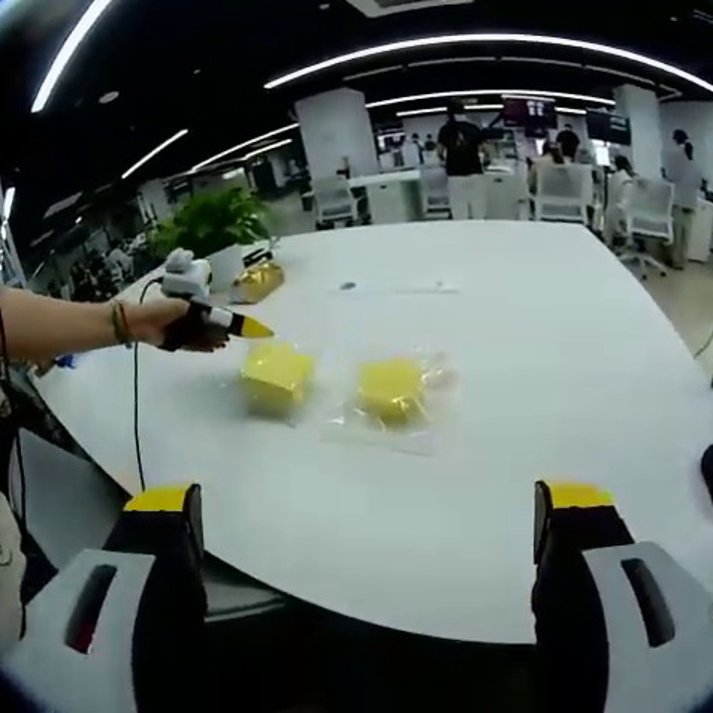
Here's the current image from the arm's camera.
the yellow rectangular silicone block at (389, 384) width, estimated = 0.074 meters.
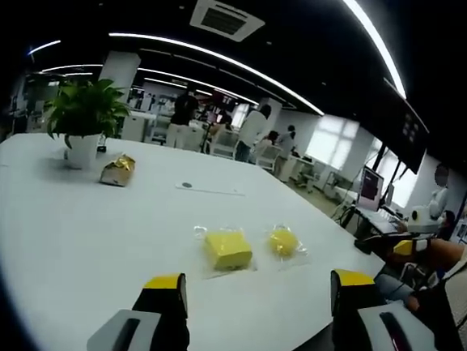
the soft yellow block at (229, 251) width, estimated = 0.092 meters.
